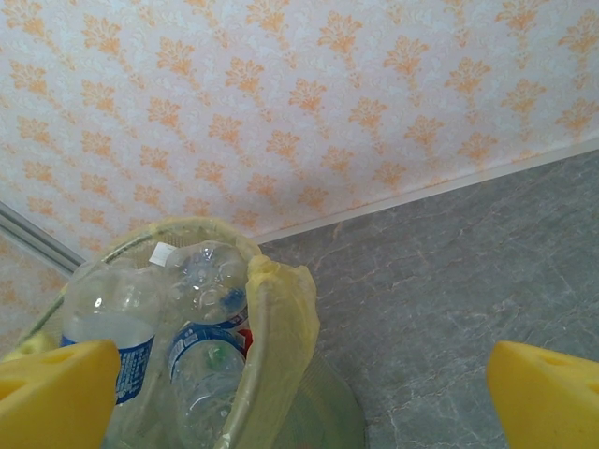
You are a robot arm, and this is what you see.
[request] Determine whether pixel (447,83) or pixel (273,382) is closer to the camera.
[reply] Pixel (273,382)
[request] Distance from pixel (108,253) to pixel (361,188)? I need it in metres.
[reply] 0.429 m
[request] Depth of pixel (361,188) from the viewer? I need it in metres.
[reply] 0.653 m
[request] Estimate the distance from the camera to pixel (108,253). I need it in metres.
[reply] 0.353 m
[request] How far away does pixel (513,102) sit from the point where this was shot? I need it in metres.
[reply] 0.528 m
[request] How much distance separates the camera from pixel (585,338)? I need it in metres.
[reply] 0.388 m
[request] For this image, determine the depth of pixel (168,76). I need it in metres.
[reply] 0.517 m
[request] Please compute the straight-line distance between pixel (273,382) and pixel (585,338). I need it in metres.
[reply] 0.365 m
